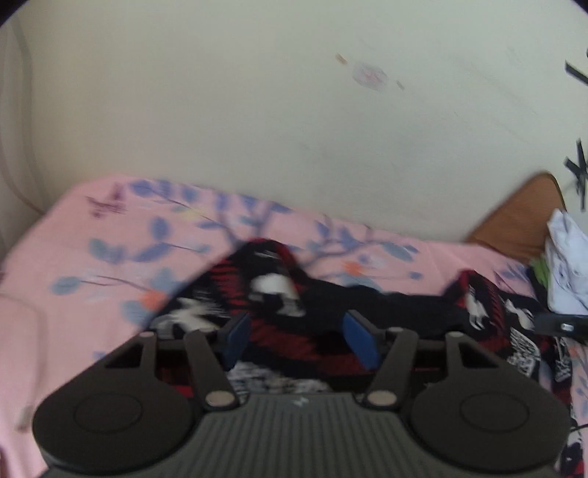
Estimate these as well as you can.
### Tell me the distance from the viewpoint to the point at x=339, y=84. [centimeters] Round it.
24 centimeters

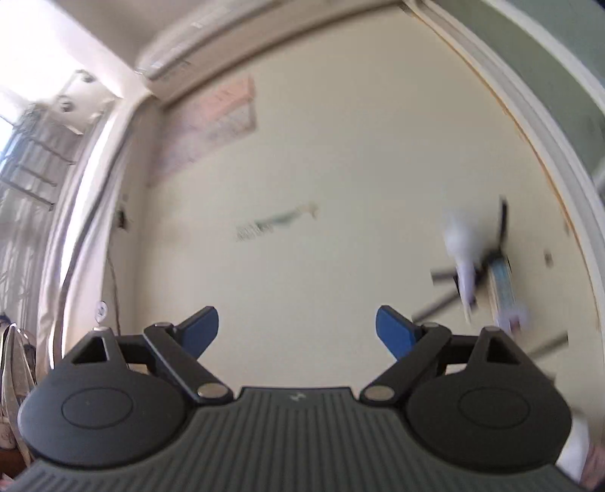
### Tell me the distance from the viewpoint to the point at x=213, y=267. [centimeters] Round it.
67 centimeters

